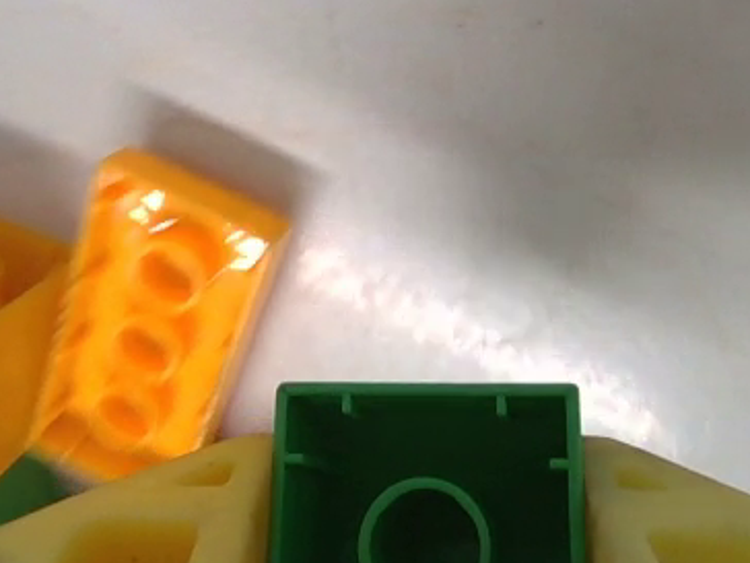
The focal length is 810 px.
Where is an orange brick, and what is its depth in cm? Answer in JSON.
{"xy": [176, 260], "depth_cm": 13.2}
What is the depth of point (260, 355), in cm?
15.1
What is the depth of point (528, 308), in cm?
13.6
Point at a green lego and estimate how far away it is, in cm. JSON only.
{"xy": [427, 531], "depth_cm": 9.1}
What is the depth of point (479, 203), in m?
0.132
